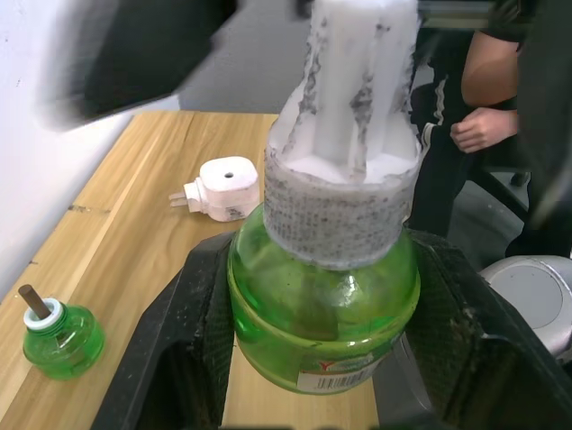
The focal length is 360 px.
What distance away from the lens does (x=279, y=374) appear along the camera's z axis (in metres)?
0.074

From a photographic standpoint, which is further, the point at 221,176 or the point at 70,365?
the point at 221,176

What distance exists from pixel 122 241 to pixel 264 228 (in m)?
0.302

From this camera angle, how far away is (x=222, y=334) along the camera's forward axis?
0.069m

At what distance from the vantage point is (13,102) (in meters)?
0.304

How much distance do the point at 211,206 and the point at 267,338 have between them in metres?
0.286

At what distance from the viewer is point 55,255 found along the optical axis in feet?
1.033

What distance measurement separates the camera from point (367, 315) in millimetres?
64

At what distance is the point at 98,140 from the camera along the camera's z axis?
1.435 feet

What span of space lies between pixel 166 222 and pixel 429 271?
0.314 metres

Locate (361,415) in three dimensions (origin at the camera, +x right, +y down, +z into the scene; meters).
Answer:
(0.048, 0.127, 0.223)

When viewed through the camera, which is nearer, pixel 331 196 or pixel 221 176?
pixel 331 196

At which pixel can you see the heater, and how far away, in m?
(222, 188), 0.330 m

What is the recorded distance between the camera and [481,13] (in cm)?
8.7

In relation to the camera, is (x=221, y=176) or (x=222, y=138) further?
(x=222, y=138)

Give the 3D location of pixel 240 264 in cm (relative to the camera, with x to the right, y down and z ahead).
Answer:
(-0.9, 1.0, 7.0)

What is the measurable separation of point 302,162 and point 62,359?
0.248 metres

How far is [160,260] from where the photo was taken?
314mm

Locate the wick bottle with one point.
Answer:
(60, 338)
